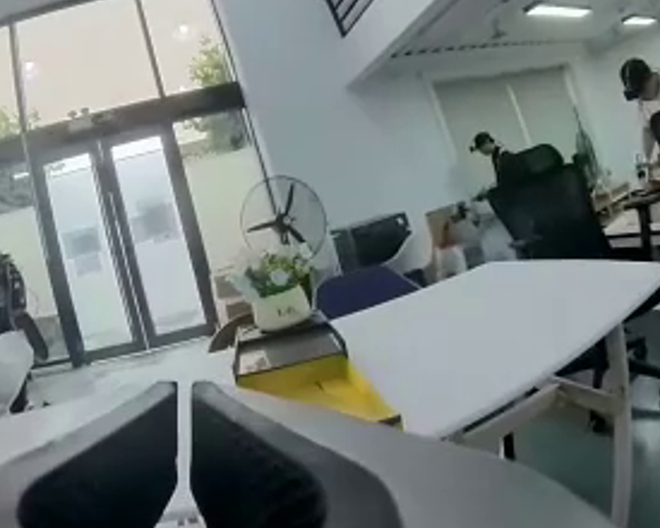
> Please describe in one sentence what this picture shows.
The picture shows a tilted view of a bright office or workshop with a white table, office chairs, a fan, a potted plant, glass doors and two people wearing dark headwear in the background.
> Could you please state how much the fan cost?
The price of the fan cannot be determined from the photo.
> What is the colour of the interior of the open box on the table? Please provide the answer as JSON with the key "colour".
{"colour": "yellow"}
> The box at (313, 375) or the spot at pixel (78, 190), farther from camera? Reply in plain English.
The spot at pixel (78, 190) sits farther back.
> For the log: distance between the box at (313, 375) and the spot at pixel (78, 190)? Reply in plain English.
I get 12.2ft.
